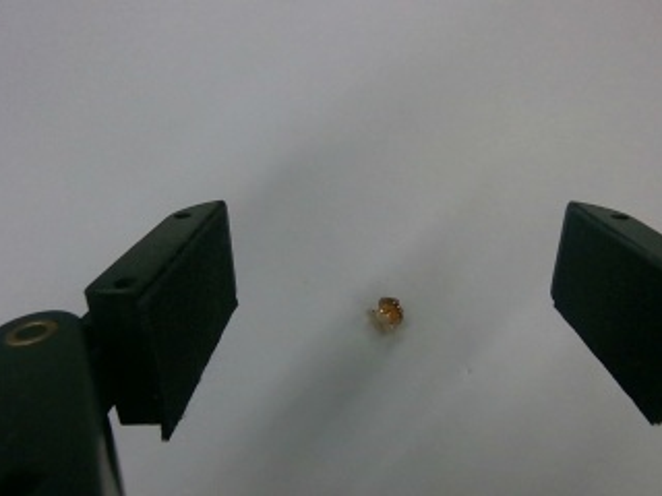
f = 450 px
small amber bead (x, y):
<387, 313>
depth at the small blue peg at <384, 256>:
can't see any small blue peg
